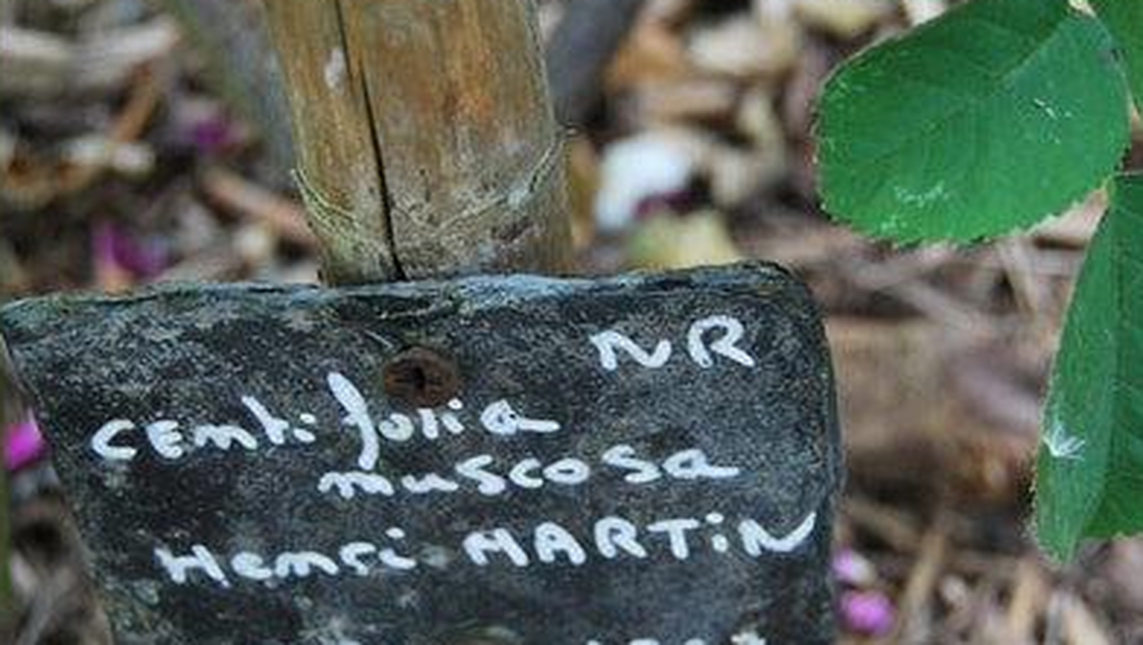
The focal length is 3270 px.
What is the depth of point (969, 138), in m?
0.436
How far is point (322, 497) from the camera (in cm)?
49.3
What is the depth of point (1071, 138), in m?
0.436
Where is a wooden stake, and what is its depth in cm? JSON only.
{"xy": [450, 208], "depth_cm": 46.9}
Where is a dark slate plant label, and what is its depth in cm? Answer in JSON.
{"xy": [450, 488], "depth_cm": 49.0}
